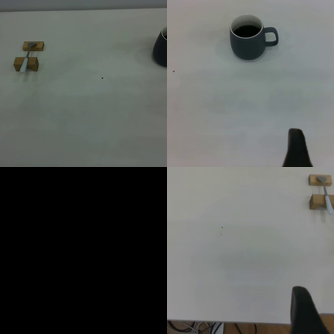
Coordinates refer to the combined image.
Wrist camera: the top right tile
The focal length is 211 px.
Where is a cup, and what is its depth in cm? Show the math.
Position in the image: (247, 43)
Opposite edges: (238, 17), (263, 52)
Apparent size = √((263 − 238)² + (52 − 17)²) = 43 px
Actual size ≈ 11.3 cm
Distance = focal length × actual size ÷ apparent size = 211 × 11.3 ÷ 43 = 55.4 cm
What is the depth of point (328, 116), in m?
0.502
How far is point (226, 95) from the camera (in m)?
0.530
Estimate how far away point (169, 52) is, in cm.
59.5
